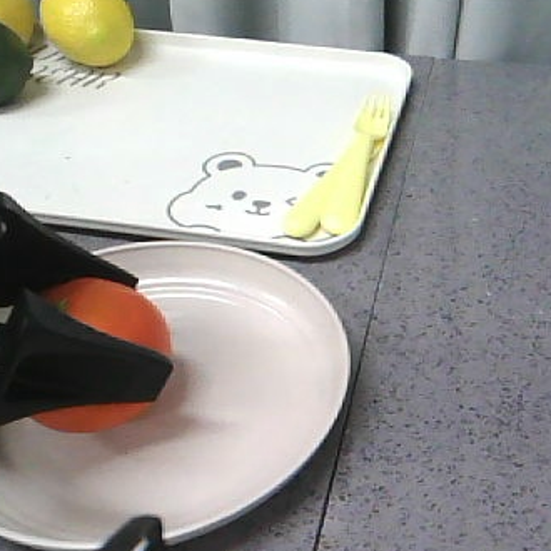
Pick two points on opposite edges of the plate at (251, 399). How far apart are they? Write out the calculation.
Actual size ≈ 19.1 cm
Edges: (1, 535), (296, 274)
Size in pixels = √((296 − 1)² + (535 − 274)²) = 394 px
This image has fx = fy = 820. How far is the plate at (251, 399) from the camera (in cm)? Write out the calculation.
Depth = focal length × actual size / size in pixels = 820 × 19.1 / 394 = 39.8 cm
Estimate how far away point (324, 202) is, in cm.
52.1
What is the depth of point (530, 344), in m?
0.442
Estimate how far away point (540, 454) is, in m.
0.386
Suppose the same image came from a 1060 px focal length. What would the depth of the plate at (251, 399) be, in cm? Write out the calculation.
Depth = focal length × actual size / size in pixels = 1060 × 19.1 / 394 = 51.4 cm
